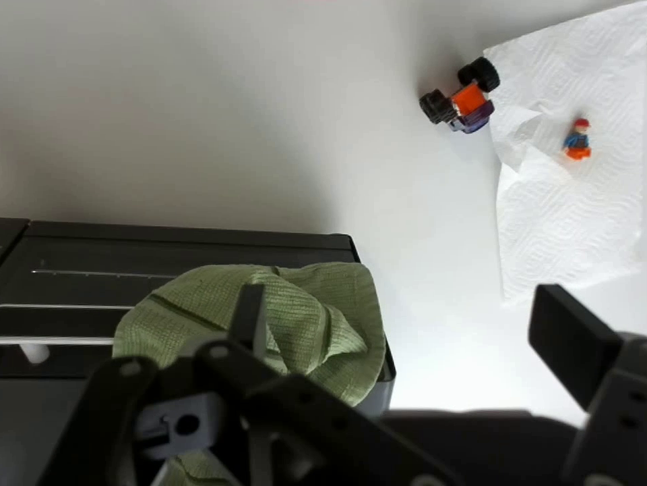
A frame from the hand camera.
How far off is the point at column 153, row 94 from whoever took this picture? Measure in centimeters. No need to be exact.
42

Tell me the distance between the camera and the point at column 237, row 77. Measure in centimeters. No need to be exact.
42

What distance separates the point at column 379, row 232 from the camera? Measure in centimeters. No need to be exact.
50

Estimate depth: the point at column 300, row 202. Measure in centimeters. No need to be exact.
48

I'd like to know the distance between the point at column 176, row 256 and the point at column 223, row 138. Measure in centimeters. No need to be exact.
12

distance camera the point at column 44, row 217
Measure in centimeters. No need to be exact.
45

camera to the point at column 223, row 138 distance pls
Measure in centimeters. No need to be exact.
44

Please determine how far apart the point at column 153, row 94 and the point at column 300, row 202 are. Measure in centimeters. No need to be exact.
16

